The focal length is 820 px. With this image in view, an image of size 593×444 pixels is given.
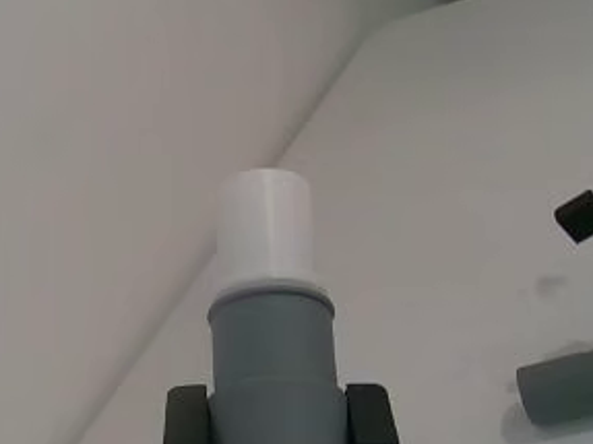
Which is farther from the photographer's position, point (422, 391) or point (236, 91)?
point (236, 91)

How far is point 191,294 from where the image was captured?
58.2cm

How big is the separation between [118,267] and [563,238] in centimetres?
28.1

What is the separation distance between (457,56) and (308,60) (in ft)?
0.440

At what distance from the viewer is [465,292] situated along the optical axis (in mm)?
453

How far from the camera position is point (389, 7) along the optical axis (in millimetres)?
895

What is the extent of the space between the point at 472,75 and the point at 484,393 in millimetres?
340

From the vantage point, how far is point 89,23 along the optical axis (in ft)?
1.801

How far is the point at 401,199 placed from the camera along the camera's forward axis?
557mm

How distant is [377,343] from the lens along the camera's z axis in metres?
0.448

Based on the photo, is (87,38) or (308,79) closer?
(87,38)

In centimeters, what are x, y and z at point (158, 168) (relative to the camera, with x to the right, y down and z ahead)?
(-10.0, -3.8, 58.8)

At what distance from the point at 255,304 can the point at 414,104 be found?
1.671ft

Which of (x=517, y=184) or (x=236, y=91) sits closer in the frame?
(x=517, y=184)

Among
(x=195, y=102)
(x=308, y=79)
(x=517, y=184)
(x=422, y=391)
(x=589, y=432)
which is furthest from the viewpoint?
(x=308, y=79)

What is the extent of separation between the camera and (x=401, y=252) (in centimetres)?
50.7

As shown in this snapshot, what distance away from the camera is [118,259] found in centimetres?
54.5

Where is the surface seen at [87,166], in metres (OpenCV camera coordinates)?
(-0.137, -0.036, 0.533)

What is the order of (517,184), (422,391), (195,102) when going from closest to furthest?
(422,391) → (517,184) → (195,102)

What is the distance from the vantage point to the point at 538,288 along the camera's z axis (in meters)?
0.430

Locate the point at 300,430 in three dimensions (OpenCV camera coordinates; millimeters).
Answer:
(1, 42, 162)

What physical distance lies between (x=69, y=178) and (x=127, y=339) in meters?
0.114
